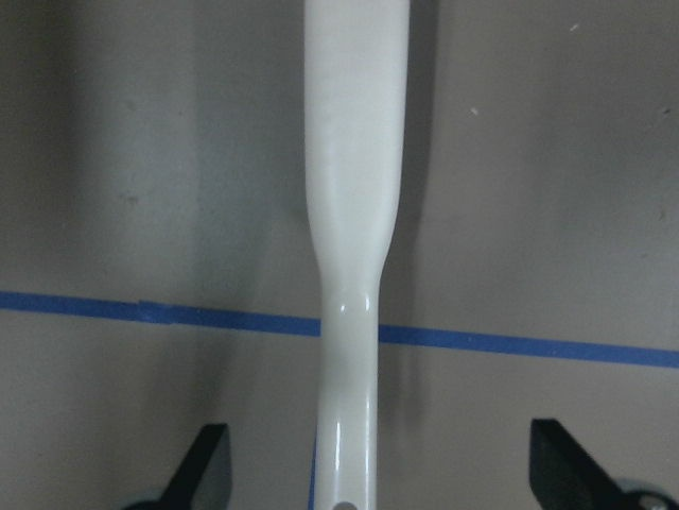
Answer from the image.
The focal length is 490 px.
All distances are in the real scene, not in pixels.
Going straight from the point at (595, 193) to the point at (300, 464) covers 21.4 cm.
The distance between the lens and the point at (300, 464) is 27.4 cm.
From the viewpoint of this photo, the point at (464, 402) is 27.1 cm away.
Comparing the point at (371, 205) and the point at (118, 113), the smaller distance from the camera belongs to the point at (371, 205).
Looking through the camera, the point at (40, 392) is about 26.1 cm away.
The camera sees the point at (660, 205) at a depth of 25.4 cm.
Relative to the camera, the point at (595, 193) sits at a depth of 25.1 cm.
